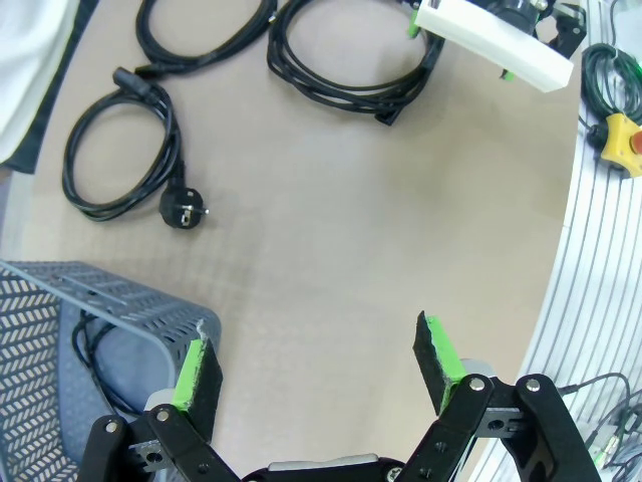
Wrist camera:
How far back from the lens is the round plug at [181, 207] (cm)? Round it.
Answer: 30 centimeters
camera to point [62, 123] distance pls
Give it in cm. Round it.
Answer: 34 centimeters
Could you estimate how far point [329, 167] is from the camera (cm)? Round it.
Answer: 33 centimeters
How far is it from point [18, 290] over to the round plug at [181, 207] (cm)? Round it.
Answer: 20 centimeters
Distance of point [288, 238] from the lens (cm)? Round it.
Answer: 33 centimeters
